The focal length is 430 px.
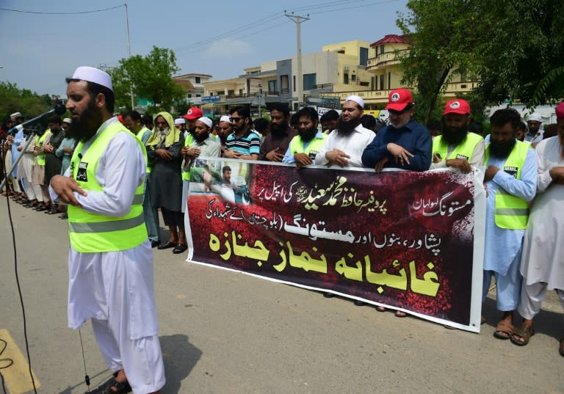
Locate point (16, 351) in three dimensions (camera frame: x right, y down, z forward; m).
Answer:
(-2.14, 1.25, 3.50)

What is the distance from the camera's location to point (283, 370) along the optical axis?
121 inches

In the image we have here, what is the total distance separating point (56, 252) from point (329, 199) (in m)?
4.32

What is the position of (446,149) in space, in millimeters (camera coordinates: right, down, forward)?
(1502, -437, 3973)

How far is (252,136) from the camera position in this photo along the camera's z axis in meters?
6.03

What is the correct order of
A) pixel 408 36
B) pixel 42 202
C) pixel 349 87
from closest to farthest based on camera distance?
pixel 42 202 → pixel 408 36 → pixel 349 87

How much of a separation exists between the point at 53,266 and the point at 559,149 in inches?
228

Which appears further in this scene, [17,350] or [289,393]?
[17,350]

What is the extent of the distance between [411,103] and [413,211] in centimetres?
100

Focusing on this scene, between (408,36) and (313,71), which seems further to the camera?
(313,71)

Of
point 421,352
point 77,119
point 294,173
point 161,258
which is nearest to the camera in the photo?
point 77,119

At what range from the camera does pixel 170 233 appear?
6.65 m

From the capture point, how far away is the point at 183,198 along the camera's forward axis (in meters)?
6.02

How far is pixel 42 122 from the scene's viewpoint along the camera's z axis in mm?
2592

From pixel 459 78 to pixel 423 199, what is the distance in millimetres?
36580

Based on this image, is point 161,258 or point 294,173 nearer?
point 294,173

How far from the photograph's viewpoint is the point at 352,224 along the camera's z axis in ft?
13.9

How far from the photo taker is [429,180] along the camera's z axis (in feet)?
12.4

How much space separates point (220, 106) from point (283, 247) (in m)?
60.2

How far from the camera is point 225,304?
168 inches

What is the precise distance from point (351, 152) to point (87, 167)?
2.74m

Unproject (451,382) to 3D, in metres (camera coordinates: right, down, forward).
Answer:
(1.13, 1.24, 2.91)

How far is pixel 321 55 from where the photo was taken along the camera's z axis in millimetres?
50875
